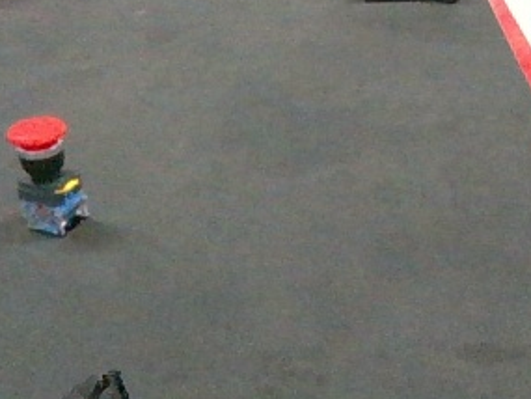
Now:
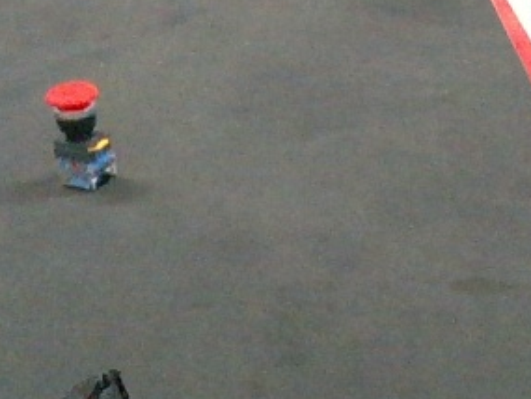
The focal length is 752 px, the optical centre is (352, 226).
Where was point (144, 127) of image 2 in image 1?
[122, 160]
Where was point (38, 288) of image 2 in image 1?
out of view
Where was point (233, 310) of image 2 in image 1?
[212, 383]
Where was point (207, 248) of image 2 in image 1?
[185, 306]
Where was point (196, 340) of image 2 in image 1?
out of view
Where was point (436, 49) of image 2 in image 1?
[438, 69]
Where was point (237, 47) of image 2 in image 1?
[226, 67]
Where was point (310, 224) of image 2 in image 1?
[300, 276]
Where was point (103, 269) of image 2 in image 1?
[68, 331]
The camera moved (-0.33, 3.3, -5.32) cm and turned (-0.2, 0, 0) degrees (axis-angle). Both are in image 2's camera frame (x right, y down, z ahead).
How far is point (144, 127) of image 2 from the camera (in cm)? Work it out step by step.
Match in image 1: (122, 160)
Lens distortion: small
Corrected for the turn = (122, 160) rotated by (0.2, 0, 0) degrees = (122, 157)
Parallax in y = 157 − 127 = 30 px
Pixels from centre = 157 − 226 = -69 px
Depth = (focal length × move down − pixels from centre × move ahead) / parallax = (752 × 3.3 − (-69) × (-5.32)) / 30 = (2481.6 − 367.08) / 30 = 2114.52 / 30 = 70.5 cm
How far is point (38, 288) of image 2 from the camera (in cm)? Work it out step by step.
Match in image 1: out of view, so can't triangulate
Estimated depth ≈ 48.7 cm
